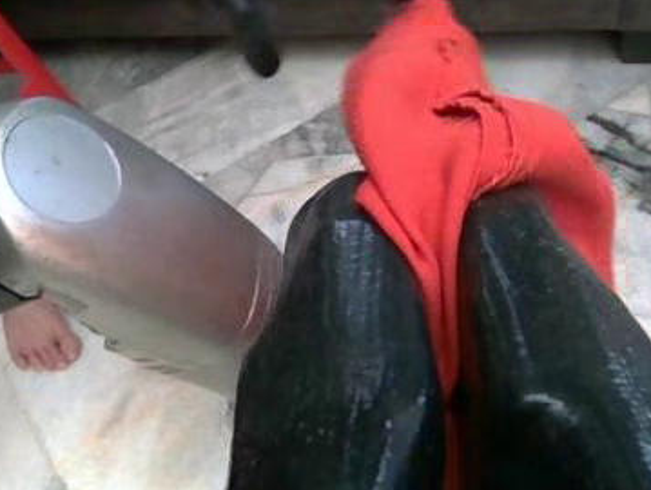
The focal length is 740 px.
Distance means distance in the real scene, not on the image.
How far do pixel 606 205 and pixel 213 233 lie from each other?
0.264 metres

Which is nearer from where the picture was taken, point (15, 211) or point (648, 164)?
point (15, 211)

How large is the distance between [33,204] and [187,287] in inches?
3.12

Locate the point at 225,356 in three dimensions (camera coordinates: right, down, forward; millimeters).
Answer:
(-50, 56, 372)

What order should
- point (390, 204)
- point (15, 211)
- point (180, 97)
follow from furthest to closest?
point (180, 97)
point (15, 211)
point (390, 204)

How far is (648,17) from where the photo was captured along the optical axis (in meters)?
0.999

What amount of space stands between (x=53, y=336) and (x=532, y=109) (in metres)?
1.033

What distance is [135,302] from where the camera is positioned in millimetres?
321

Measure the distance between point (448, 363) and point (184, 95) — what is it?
1.239 m

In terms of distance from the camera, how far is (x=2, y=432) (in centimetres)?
99.3

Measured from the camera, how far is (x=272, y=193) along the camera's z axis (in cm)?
108.9

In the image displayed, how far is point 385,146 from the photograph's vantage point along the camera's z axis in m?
0.075

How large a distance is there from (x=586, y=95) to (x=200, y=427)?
0.720m

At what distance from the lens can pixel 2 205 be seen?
277 millimetres

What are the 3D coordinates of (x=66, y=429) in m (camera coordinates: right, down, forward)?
(-0.341, 0.241, 0.976)

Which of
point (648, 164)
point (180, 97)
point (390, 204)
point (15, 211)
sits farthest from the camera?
point (180, 97)

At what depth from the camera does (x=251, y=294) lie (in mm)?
364

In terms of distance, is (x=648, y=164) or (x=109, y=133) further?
(x=648, y=164)

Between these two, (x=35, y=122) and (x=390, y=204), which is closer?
(x=390, y=204)

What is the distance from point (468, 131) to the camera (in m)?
0.078

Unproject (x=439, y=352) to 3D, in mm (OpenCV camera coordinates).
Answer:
(10, 10, 66)

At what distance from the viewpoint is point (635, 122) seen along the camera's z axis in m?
1.030
